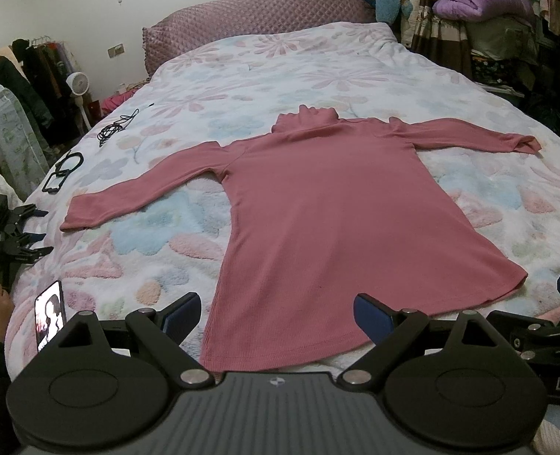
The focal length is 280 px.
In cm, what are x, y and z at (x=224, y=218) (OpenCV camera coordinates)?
(-8.5, -1.4, 42.0)

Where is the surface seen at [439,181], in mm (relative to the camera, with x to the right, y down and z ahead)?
(286, -83, 431)

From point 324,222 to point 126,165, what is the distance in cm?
56.5

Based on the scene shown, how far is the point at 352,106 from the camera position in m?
0.710

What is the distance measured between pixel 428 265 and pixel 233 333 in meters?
0.236

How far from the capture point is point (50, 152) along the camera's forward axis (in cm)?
152.5

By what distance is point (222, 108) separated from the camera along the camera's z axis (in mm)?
840

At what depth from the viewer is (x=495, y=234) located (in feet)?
1.060

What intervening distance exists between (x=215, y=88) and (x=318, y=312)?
3.640 feet

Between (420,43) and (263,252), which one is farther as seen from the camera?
(420,43)

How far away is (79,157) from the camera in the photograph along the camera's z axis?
0.805 m

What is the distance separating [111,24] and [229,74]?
176.7 cm

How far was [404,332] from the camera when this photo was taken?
82 millimetres

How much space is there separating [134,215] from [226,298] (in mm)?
296

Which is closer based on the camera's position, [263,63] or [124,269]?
[124,269]

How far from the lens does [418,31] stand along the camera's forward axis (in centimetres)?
139.7

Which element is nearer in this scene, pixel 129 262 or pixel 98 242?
pixel 129 262

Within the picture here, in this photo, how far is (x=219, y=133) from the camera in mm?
680

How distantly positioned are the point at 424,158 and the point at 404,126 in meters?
0.131

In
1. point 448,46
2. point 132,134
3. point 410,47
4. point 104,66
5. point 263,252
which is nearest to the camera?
point 263,252

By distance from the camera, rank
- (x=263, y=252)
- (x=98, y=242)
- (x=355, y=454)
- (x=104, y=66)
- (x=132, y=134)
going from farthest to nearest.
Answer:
(x=104, y=66), (x=132, y=134), (x=98, y=242), (x=263, y=252), (x=355, y=454)

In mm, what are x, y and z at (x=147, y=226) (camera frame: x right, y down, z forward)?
(-225, -3, 431)

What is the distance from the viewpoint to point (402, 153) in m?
0.500
